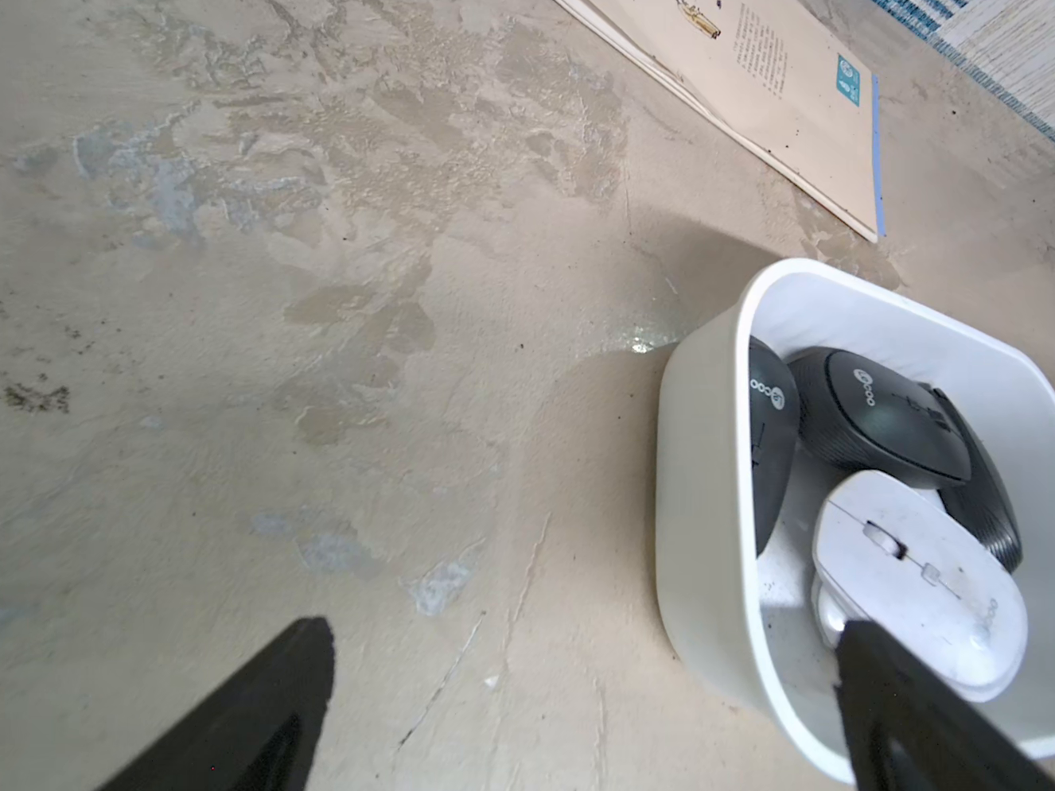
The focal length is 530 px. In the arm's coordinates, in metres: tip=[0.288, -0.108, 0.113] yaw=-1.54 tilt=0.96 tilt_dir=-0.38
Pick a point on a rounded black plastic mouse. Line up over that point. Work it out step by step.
Rounded black plastic mouse: pixel (873, 421)
Going straight down, the gripper lands at: (443, 613)
Gap right in the picture ≈ 0.170 m
Gap up in the picture ≈ 0.070 m
Picture right, in the arm's axes = (cos(yaw), sin(yaw)) = (cos(-1.54), sin(-1.54)) = (0.031, -1.000)
Picture up, in the arm's axes = (-sin(yaw), cos(yaw)) = (1.000, 0.031)
Move = gap right × picture right + gap up × picture up = 0.170 × (0.031, -1.000) + 0.070 × (1.000, 0.031) = (0.075, -0.168) m
Goal = tip + move = (0.288, -0.108) + (0.075, -0.168) = (0.363, -0.276) m
Distance to move = √(0.075² + (-0.168)²) = 0.184 m
Lined up to begin with (within 0.02 m)? 0.184 ≥ 0.02, so no
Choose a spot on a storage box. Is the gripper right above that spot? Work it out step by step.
Storage box: pixel (735, 603)
Going straight down, the gripper lands at: (443, 613)
Gap right in the picture ≈ 0.069 m
Gap up in the picture ≈ 0.004 m
Picture right, in the arm's axes = (cos(yaw), sin(yaw)) = (cos(-1.54), sin(-1.54)) = (0.031, -1.000)
Picture up, in the arm's axes = (-sin(yaw), cos(yaw)) = (1.000, 0.031)
Move = gap right × picture right + gap up × picture up = 0.069 × (0.031, -1.000) + 0.004 × (1.000, 0.031) = (0.006, -0.069) m
Goal = tip + move = (0.288, -0.108) + (0.006, -0.069) = (0.294, -0.177) m
Distance to move = √(0.006² + (-0.069)²) = 0.069 m
Lined up (within 0.02 m)? 0.069 ≥ 0.02, so no
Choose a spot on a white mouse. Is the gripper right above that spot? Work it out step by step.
White mouse: pixel (910, 573)
Going straight down, the gripper lands at: (443, 613)
Gap right in the picture ≈ 0.173 m
Gap up in the picture ≈ 0.011 m
Picture right, in the arm's axes = (cos(yaw), sin(yaw)) = (cos(-1.54), sin(-1.54)) = (0.031, -1.000)
Picture up, in the arm's axes = (-sin(yaw), cos(yaw)) = (1.000, 0.031)
Move = gap right × picture right + gap up × picture up = 0.173 × (0.031, -1.000) + 0.011 × (1.000, 0.031) = (0.016, -0.173) m
Goal = tip + move = (0.288, -0.108) + (0.016, -0.173) = (0.304, -0.281) m
Distance to move = √(0.016² + (-0.173)²) = 0.174 m
Lined up (within 0.02 m)? 0.174 ≥ 0.02, so no
